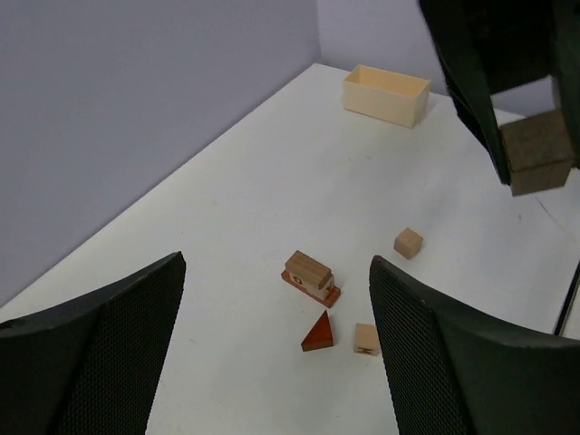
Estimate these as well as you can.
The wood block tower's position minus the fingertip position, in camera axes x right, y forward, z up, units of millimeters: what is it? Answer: [35, 330, -59]
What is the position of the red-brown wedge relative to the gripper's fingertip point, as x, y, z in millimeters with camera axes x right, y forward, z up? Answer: [45, 310, -129]
